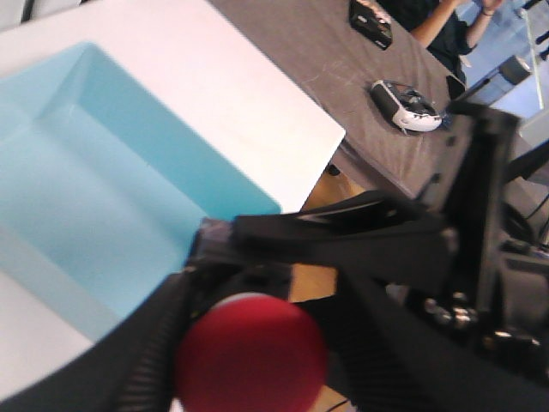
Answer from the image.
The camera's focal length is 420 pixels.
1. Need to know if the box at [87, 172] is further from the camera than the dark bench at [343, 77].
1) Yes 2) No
2) No
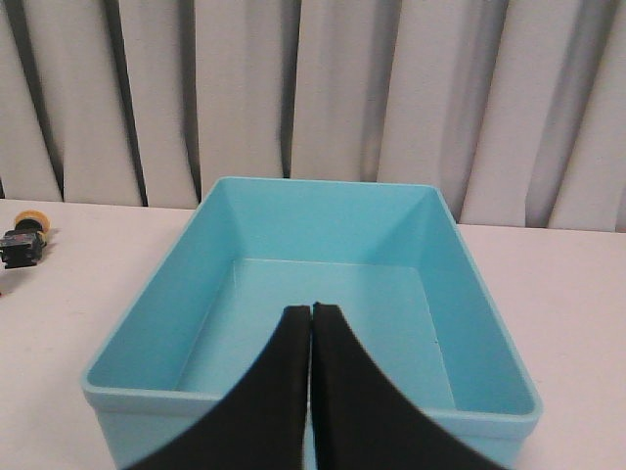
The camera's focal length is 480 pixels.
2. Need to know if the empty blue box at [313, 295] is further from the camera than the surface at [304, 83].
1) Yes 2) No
2) No
